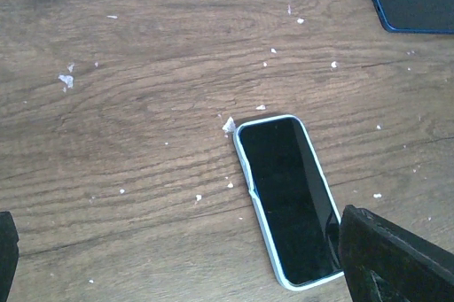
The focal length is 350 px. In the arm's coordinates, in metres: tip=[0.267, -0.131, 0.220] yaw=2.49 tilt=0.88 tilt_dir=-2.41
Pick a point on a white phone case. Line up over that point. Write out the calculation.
White phone case: pixel (271, 248)
Spot straight below the gripper: (123, 252)
Offset right in the picture ≈ 0.127 m
Offset up in the picture ≈ 0.002 m
Picture right, in the arm's axes = (cos(yaw), sin(yaw)) = (cos(2.49), sin(2.49)) = (-0.795, 0.606)
Picture up, in the arm's axes = (-sin(yaw), cos(yaw)) = (-0.606, -0.795)
Move = offset right · picture right + offset up · picture up = 0.127 · (-0.795, 0.606) + 0.002 · (-0.606, -0.795) = (-0.102, 0.075) m
Goal = tip + move = (0.267, -0.131) + (-0.102, 0.075) = (0.165, -0.056) m
Length of the move = √((-0.102)² + 0.075²) = 0.127 m
Already lined up (within 0.02 m)? 0.127 ≥ 0.02, so no
